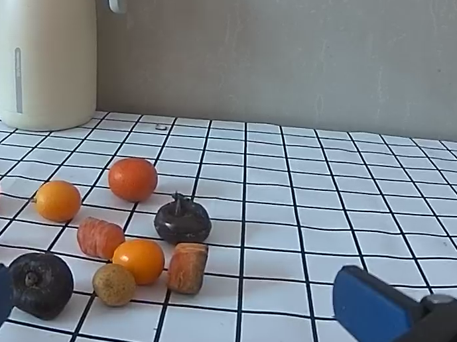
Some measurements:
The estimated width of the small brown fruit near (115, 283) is 1.1 in.
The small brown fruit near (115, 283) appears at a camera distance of 11.9 in.
